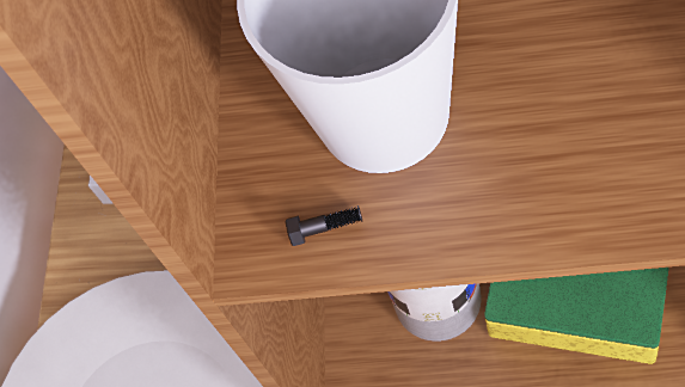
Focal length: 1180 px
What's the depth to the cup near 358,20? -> 54.7 cm or so.
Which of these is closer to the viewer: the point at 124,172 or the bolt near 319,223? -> The point at 124,172, it seems.
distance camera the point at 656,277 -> 75.3 cm, roughly.
